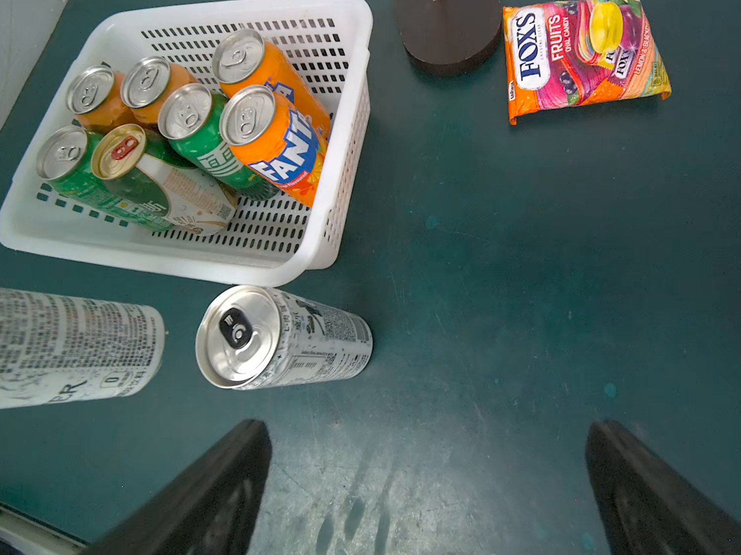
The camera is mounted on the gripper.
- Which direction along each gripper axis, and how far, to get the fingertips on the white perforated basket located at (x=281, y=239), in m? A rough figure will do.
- 0.16 metres left, 0.07 metres down and 0.28 metres forward
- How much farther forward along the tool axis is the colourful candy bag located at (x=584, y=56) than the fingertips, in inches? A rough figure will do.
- 13 inches
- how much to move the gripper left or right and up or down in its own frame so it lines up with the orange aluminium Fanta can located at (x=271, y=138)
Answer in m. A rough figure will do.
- 0.13 metres left and 0.04 metres up
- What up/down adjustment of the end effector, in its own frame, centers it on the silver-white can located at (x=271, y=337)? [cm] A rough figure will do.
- 4 centimetres down
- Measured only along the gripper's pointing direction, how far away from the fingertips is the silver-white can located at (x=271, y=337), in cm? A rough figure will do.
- 9 centimetres
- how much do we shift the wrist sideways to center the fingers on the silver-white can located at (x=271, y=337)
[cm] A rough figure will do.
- 9 centimetres left
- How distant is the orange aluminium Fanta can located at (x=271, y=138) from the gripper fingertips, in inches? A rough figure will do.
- 10 inches
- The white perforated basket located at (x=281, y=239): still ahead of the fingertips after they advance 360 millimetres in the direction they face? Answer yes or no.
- no
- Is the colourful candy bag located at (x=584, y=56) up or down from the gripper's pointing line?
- up
